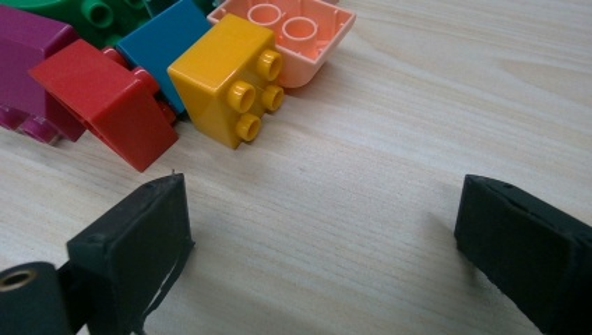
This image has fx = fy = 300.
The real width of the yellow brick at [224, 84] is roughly 4 cm.
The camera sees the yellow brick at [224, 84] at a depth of 9 cm.
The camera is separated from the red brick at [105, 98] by 9 cm.
